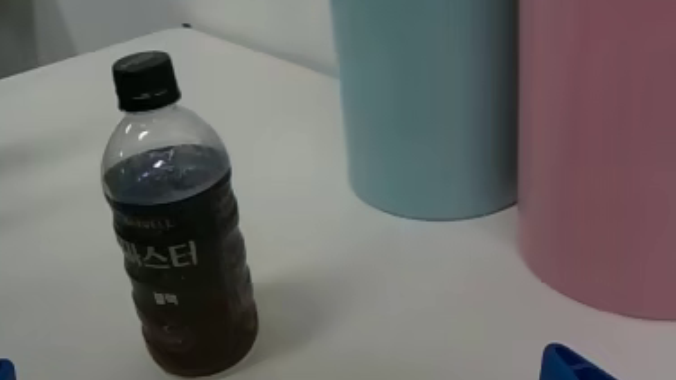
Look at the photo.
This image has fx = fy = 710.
How far is the pink bin @ column 615, row 33 from me, looking through this camera? Reply in plain English. From where the picture was taken, the pink bin @ column 615, row 33 is about 0.341 m away.
For a two-finger grasp, how wide is the bottle @ column 173, row 200? Reply in plain English. To fit around the bottle @ column 173, row 200, the fingers should spread 0.064 m.
0.014 m wide hole, the black cap @ column 142, row 81 pass or not no
I need the length of the bottle @ column 173, row 200. Reply in plain English. Measured along its longest side, the bottle @ column 173, row 200 is about 0.184 m.
Which one is farther, camera-wise: the black cap @ column 142, row 81 or the light blue bin @ column 425, row 6? Reply in plain English. Depth comparison of the black cap @ column 142, row 81 and the light blue bin @ column 425, row 6: the farther is the light blue bin.
